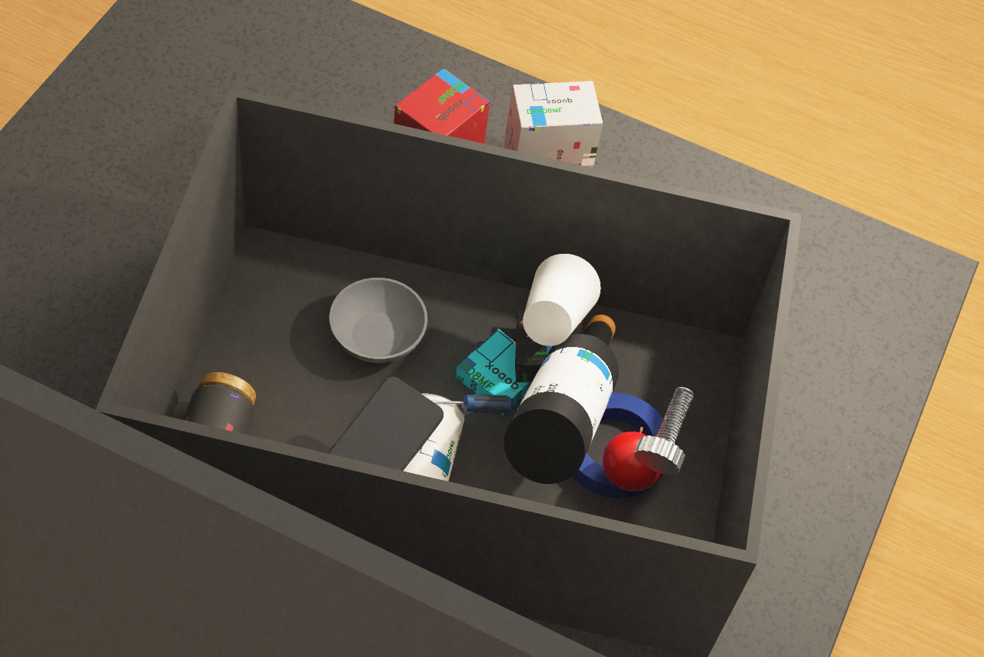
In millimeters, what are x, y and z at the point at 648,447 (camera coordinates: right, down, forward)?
(153, 116, 1555)

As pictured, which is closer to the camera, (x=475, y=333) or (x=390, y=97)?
(x=475, y=333)

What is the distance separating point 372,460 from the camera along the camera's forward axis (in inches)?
62.22

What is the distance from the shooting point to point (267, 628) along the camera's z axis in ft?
3.63

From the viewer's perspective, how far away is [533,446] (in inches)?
57.48

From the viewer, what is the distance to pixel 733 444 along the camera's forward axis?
1652mm

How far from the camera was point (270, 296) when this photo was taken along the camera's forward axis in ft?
5.78

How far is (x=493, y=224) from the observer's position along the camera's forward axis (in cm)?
171.3

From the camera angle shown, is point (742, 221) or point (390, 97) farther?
point (390, 97)

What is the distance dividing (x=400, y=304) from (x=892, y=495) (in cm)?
113.9

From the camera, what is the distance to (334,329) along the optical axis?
1701 mm

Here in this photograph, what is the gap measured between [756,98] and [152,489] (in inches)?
86.54

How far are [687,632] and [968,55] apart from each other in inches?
76.80

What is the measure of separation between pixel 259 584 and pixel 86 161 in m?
0.93

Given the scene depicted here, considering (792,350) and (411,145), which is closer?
(411,145)

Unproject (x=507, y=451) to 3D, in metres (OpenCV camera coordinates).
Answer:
(0.015, 0.114, 1.469)

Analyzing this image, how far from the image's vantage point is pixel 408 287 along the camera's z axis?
1.74 meters
